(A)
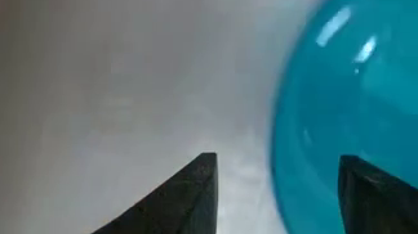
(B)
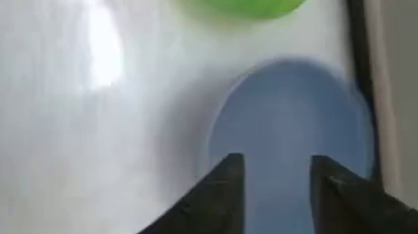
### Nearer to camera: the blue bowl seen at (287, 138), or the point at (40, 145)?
the point at (40, 145)

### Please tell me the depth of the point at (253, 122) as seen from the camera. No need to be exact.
15 inches

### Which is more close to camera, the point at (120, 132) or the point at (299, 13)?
the point at (120, 132)

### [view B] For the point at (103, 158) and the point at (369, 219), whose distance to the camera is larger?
the point at (103, 158)

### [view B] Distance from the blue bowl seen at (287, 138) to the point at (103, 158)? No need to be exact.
7 inches

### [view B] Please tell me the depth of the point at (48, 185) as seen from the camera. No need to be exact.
13 inches

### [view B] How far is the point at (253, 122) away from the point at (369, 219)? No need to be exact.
13 inches

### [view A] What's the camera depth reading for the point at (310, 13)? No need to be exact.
6 inches

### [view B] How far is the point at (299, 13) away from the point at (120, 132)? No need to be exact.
8 inches

